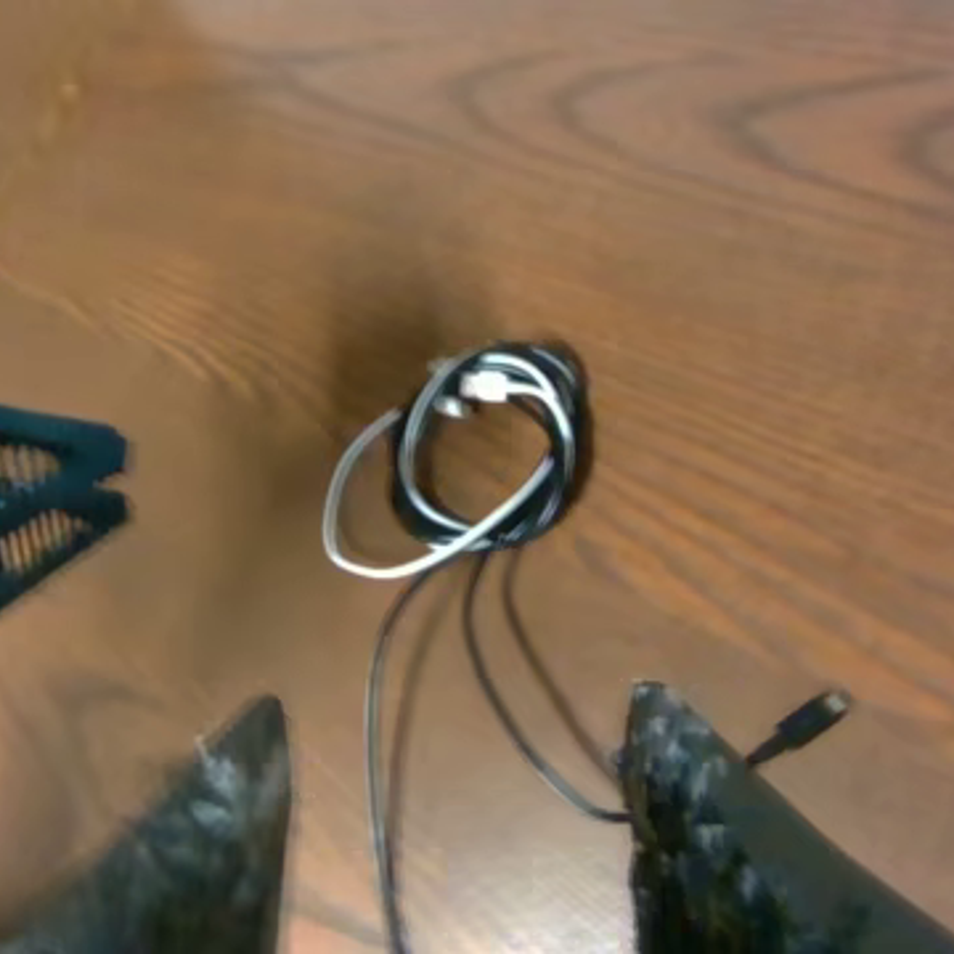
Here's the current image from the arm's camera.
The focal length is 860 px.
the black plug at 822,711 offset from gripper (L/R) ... Right 14.5 cm
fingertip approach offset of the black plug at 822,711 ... 18.9 cm
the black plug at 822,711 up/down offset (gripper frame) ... Down 14.7 cm
